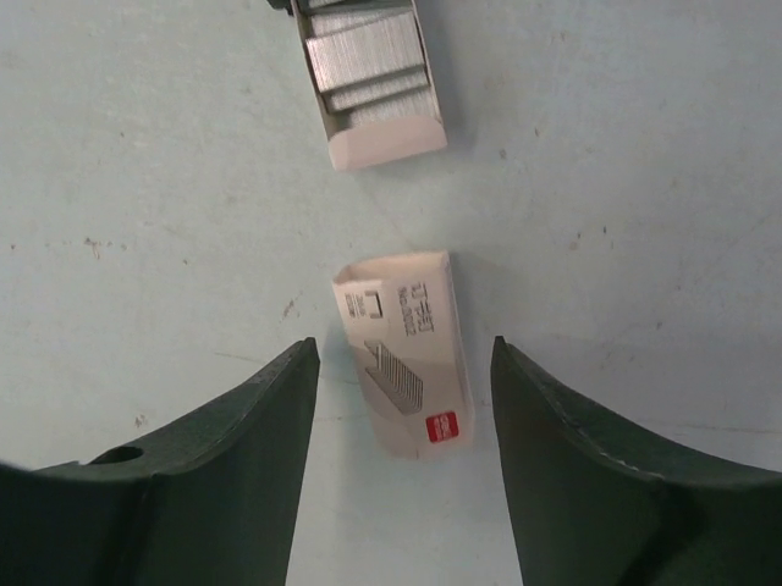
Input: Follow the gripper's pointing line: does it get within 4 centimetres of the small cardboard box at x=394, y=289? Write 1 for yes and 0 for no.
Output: 1
